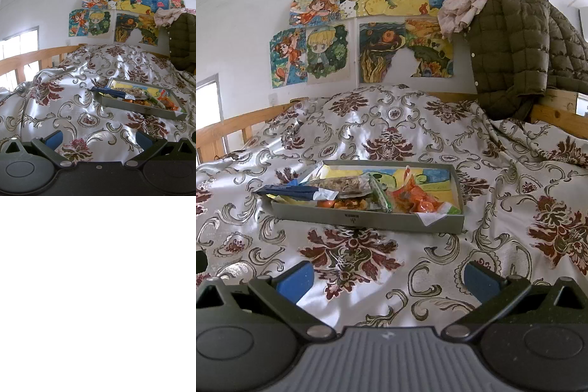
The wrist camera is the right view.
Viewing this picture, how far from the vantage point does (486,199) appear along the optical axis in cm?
43.2

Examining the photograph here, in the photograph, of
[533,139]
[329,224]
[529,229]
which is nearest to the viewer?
[529,229]

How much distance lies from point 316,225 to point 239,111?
145.1 cm

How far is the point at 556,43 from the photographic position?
24.72 inches

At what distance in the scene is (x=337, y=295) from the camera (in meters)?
0.27

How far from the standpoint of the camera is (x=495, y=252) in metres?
0.28

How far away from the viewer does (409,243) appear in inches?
14.50

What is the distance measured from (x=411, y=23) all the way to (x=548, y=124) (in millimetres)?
976

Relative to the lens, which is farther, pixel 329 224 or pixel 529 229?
pixel 329 224

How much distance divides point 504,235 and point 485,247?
0.04 metres

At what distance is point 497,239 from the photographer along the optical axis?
342 mm

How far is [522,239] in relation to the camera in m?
0.33

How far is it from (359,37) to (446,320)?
139.4 centimetres

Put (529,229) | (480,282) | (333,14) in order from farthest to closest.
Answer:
1. (333,14)
2. (529,229)
3. (480,282)

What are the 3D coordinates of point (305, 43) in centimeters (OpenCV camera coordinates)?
(-51.4, -92.0, 112.9)

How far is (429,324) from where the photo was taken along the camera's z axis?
0.22 metres

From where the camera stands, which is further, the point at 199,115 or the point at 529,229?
the point at 199,115

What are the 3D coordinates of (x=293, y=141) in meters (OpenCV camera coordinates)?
(-0.357, -0.199, 0.792)

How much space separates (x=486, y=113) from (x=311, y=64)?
39.93 inches

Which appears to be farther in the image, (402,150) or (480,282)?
(402,150)

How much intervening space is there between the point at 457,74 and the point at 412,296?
1.28m

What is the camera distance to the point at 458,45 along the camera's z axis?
110.9 centimetres

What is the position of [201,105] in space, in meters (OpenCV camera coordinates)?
(-1.468, -0.729, 1.278)
